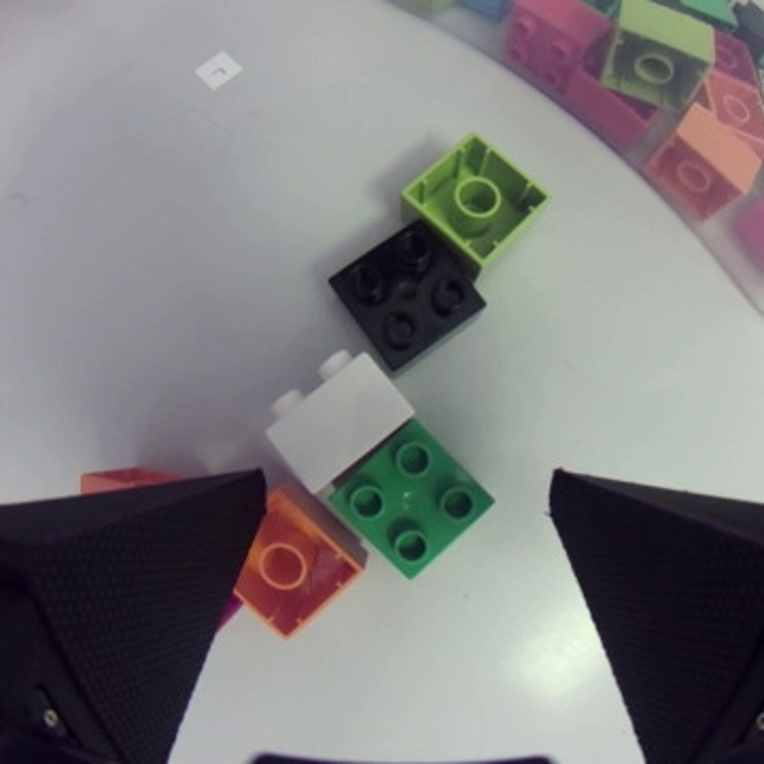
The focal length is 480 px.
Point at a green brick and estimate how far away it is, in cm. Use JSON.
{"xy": [406, 497], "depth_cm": 12.0}
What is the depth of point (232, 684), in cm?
12.8
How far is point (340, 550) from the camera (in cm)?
11.5
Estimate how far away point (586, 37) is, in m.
0.118
